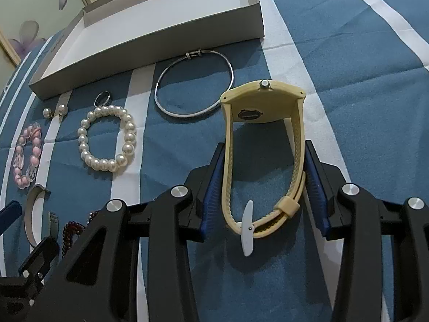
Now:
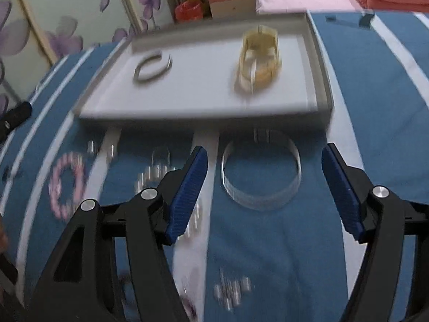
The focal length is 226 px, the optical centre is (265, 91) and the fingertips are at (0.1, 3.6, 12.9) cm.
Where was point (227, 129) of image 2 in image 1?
[162, 61]
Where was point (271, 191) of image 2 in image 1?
[203, 103]
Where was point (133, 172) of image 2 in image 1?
[79, 122]
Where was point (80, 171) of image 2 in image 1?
[38, 138]
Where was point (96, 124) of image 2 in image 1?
[51, 93]
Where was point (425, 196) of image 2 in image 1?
[387, 89]
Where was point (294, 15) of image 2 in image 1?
out of view
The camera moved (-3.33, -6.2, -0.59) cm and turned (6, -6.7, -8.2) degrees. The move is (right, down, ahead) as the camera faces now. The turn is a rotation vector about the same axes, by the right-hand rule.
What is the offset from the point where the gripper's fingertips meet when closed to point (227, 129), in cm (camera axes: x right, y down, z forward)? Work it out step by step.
Match in image 1: (162, 61)
Lens distortion: too large to triangulate
Depth by eye ≈ 20.9 cm
Right of the camera = (x - centre x) · depth / focal length = (227 - 265) · 20.9 / 226 = -3.5 cm
Down from the camera = (y - centre y) · depth / focal length = (129 - 91) · 20.9 / 226 = 3.5 cm
From the fingertips = (right, down, depth) - fingertips = (-3.5, 3.5, 20.9) - (0.1, 3.6, 12.9) = (-3.6, -0.1, 8.0) cm
If I closed now, would that point be between the fingertips? no
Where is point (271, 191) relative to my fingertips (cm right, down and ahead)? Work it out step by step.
Match in image 1: (203, 103)
Lens distortion: too large to triangulate
Depth by eye ≈ 17.1 cm
Right of the camera ≈ 0.5 cm
Down from the camera ≈ 8.1 cm
From the fingertips = (right, down, depth) - fingertips = (0.5, 8.1, 17.1) - (0.1, 3.6, 12.9) = (0.4, 4.5, 4.2) cm
If I closed now, would that point be between the fingertips? no
